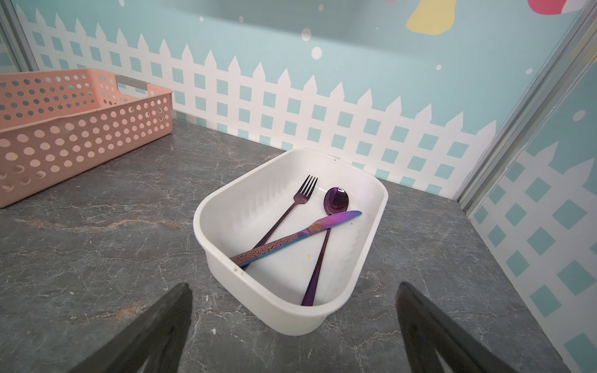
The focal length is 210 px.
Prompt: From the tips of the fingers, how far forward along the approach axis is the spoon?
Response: 0.22 meters.

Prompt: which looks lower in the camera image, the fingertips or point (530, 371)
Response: Point (530, 371).

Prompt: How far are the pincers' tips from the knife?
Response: 0.22 meters.

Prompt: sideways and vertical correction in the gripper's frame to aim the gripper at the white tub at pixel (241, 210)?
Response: 0.07 meters left and 0.07 meters down.

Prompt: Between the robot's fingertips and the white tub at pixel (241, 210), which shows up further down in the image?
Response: The robot's fingertips.

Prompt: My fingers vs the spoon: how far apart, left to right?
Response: 0.07 meters right.

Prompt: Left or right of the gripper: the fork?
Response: Right.

